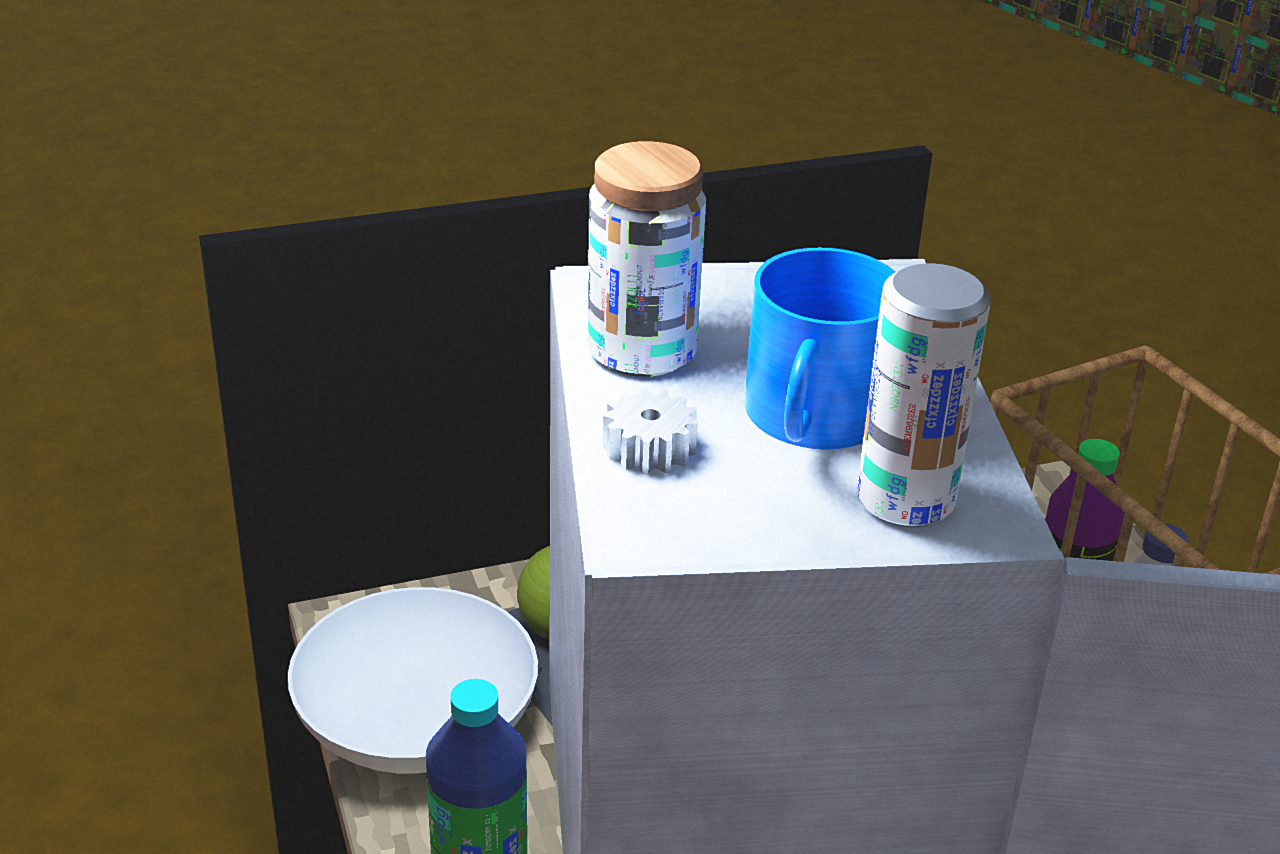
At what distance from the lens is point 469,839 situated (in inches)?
44.18

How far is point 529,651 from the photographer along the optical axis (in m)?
1.31

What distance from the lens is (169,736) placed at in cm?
251.4

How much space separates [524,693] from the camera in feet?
4.24

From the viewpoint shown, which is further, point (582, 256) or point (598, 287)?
point (582, 256)

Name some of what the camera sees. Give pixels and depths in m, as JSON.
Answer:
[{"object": "bottle", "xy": [477, 777], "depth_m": 1.096}, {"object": "gear", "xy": [650, 431], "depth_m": 0.945}]

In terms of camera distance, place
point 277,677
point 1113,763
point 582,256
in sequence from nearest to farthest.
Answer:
point 1113,763 → point 582,256 → point 277,677

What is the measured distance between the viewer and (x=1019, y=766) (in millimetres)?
989

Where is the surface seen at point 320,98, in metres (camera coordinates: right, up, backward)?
(-0.795, 0.817, -4.320)

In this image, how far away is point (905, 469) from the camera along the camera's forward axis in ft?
2.93

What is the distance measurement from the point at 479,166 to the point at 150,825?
2046 millimetres

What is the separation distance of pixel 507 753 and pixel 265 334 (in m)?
0.70

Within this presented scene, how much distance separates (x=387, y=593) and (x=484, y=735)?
0.918 feet

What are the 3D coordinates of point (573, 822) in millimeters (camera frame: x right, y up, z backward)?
(-41, -241, -1058)

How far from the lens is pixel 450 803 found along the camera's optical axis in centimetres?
110.8

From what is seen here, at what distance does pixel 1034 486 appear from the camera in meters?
1.58

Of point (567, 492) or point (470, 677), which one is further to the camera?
point (470, 677)

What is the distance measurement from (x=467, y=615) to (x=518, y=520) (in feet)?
1.84
